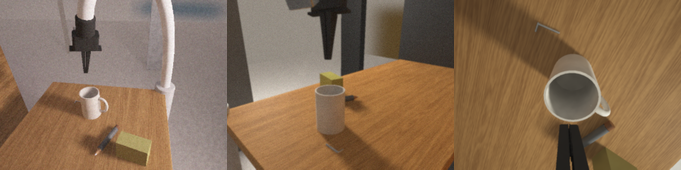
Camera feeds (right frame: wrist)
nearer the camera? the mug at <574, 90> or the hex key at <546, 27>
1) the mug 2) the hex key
2
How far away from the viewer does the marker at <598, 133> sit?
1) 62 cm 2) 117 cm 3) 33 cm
3
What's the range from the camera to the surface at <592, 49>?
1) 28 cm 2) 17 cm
1
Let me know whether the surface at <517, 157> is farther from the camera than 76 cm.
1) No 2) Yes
1
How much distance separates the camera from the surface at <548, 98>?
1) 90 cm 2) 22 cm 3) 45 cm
2
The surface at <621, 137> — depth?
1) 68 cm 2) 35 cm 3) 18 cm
2
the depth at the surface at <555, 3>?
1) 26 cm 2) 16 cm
1
